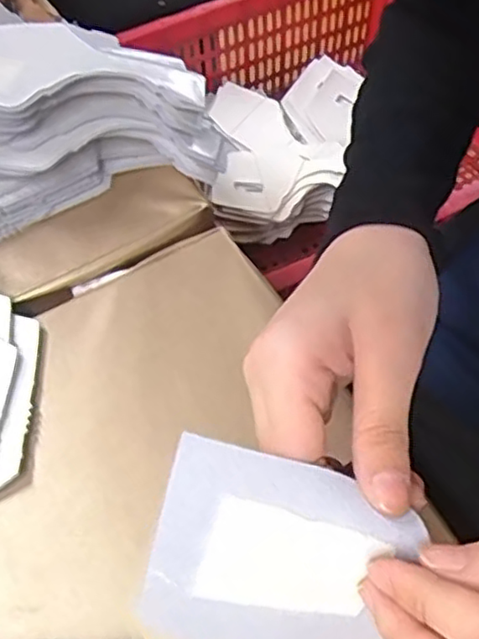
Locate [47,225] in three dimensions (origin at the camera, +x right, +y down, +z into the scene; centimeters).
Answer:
(-11.9, -5.8, 40.7)

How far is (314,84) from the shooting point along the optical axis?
0.876m

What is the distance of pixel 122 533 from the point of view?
0.314 metres

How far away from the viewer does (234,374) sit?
0.355 meters

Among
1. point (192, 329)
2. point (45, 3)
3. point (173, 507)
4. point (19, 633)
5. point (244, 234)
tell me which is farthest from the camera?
point (244, 234)

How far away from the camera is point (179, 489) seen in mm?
225

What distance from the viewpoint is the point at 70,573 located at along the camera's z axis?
30.7 cm

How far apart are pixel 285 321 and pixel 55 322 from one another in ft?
0.585

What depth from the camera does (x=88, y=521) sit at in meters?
0.319

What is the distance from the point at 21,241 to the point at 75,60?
0.117 m

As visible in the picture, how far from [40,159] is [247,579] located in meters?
0.261

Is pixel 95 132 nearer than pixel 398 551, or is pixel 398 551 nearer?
pixel 398 551

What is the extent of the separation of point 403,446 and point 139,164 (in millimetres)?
269

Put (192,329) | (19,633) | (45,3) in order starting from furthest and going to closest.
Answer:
(45,3), (192,329), (19,633)

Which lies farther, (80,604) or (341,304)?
(80,604)

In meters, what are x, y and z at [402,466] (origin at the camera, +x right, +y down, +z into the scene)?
(0.053, 0.047, 0.233)

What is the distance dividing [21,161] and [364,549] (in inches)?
11.04

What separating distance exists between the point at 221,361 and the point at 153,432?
2.02 inches

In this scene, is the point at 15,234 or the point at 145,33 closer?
the point at 15,234

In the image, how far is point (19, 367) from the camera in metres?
0.354

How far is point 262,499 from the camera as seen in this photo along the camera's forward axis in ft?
0.744

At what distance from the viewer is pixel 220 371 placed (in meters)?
0.357

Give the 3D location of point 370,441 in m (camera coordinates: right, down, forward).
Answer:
(0.043, 0.040, 0.234)
